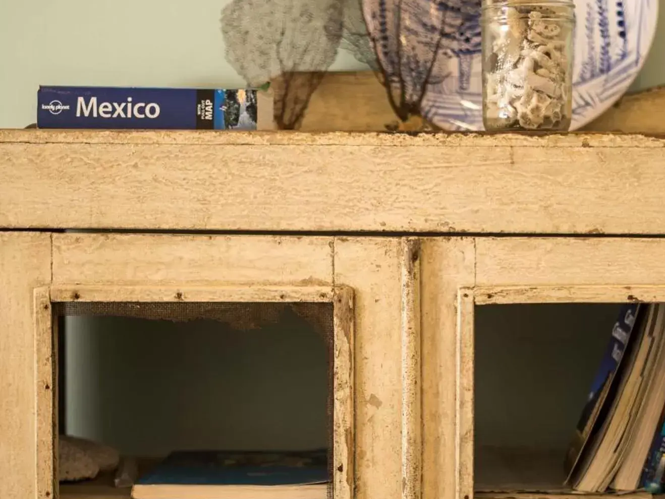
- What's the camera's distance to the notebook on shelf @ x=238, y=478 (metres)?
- I'd estimate 1.39 meters.
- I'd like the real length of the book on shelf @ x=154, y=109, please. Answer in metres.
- 0.20 meters or so.
